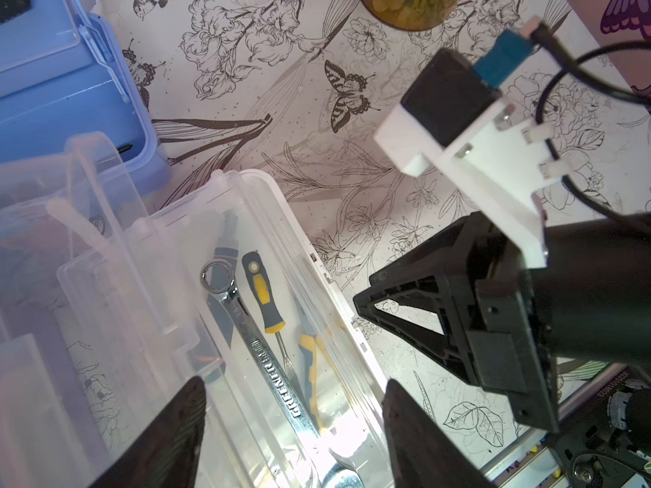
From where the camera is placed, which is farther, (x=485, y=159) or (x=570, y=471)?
(x=570, y=471)

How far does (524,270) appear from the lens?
0.129 m

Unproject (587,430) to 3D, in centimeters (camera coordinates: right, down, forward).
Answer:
(27.9, 18.8, 32.9)

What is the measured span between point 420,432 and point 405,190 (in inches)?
11.59

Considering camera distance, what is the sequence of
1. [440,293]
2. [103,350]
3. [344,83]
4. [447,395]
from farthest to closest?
[344,83] → [447,395] → [103,350] → [440,293]

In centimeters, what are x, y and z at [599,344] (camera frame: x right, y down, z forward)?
(10.9, 3.8, 12.4)

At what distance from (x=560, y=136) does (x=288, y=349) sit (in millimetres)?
431

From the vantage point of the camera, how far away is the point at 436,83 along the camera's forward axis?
0.391 ft

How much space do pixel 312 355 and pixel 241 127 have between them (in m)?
0.254

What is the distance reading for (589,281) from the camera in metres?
0.124

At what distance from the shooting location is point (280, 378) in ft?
0.825

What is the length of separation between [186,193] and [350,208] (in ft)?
0.613

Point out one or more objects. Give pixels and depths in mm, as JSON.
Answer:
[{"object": "wrench", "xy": [255, 338], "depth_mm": 252}, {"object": "yellow-black screwdriver", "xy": [261, 291], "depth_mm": 262}]

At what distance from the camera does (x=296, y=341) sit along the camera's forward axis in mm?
289

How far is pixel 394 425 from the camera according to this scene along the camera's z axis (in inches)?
3.53

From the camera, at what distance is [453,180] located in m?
0.126

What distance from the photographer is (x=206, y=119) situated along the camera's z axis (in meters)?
0.306
